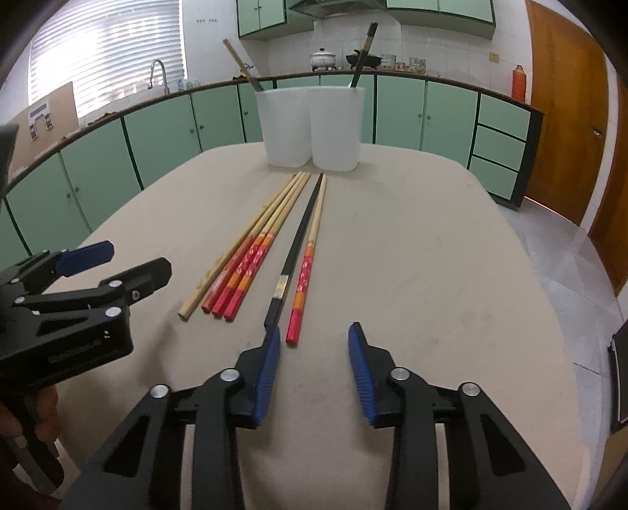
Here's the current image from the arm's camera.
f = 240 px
The front-to-back separation from pixel <336, 237> back to pixel <148, 179> is 999 mm.
The depth at pixel <218, 112> is 1395 mm.
Looking through the camera, pixel <506, 275> is about 155 mm away.
